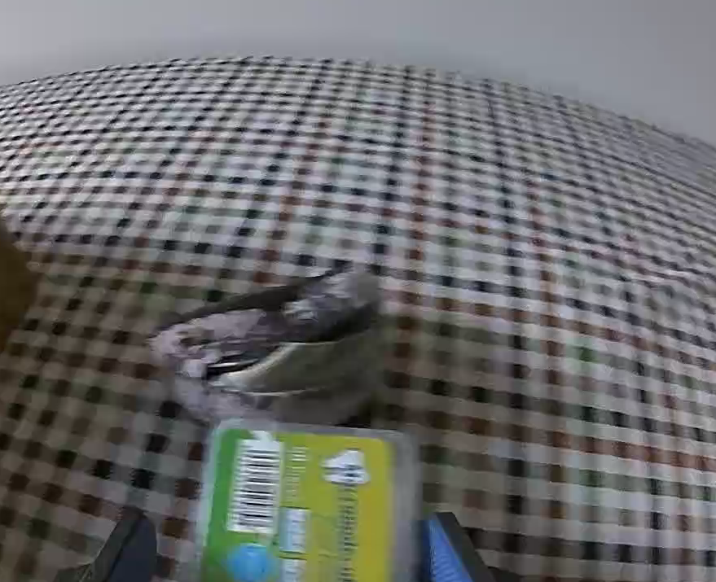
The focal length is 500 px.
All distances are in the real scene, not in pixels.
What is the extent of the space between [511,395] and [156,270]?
5.42 inches

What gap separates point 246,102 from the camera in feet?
0.92

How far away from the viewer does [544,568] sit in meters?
0.12

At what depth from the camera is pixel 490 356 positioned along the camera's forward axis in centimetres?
16.9

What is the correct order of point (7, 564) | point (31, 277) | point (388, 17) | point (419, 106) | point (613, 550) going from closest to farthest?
point (7, 564) → point (613, 550) → point (31, 277) → point (419, 106) → point (388, 17)

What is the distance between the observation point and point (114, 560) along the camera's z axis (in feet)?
0.24

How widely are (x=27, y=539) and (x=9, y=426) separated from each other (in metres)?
0.04

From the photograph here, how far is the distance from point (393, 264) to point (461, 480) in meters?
0.09

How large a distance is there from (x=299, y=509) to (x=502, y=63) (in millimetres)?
340

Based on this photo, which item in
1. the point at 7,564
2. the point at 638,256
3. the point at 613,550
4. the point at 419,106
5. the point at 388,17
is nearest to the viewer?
the point at 7,564

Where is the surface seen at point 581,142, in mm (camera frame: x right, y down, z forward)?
(143, -100, 289)

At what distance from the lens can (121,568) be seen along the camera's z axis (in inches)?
2.93

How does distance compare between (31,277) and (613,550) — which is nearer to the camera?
(613,550)

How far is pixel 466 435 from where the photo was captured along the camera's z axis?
0.15m

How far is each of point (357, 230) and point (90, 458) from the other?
0.13 m

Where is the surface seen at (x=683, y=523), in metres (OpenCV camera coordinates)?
(0.116, 0.071, 0.132)

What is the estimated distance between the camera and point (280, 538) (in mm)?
98

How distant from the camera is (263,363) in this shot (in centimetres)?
11.4

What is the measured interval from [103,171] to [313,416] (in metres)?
0.19

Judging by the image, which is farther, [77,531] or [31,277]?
[31,277]

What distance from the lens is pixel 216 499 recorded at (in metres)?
0.10

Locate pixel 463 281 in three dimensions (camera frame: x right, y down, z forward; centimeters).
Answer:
(4.1, -0.5, 19.2)

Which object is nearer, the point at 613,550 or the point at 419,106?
the point at 613,550
